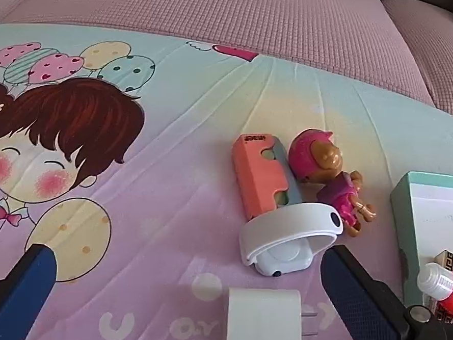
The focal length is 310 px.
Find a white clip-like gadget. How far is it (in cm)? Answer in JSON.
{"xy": [290, 233], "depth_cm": 15.7}
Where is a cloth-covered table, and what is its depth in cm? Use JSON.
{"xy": [137, 139], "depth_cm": 24.9}
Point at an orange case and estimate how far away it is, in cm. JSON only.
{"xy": [257, 177], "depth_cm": 20.8}
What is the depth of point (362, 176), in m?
0.226
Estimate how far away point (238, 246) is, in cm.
19.6
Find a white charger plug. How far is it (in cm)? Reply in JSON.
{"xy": [262, 325], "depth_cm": 14.5}
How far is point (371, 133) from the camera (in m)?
0.254
